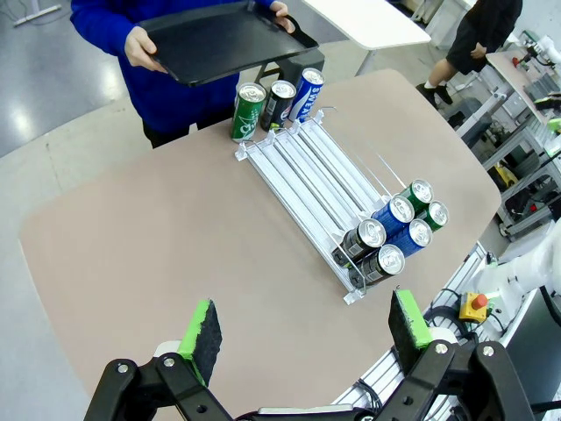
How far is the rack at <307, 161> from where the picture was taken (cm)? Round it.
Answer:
approximately 69 cm
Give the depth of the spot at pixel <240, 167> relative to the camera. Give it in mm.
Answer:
approximately 643 mm
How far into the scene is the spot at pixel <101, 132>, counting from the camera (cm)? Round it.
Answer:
approximately 156 cm
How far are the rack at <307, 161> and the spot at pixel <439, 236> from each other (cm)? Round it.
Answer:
approximately 38 cm
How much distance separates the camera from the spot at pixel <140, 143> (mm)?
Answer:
approximately 1595 mm
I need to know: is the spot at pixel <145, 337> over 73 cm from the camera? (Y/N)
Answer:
N
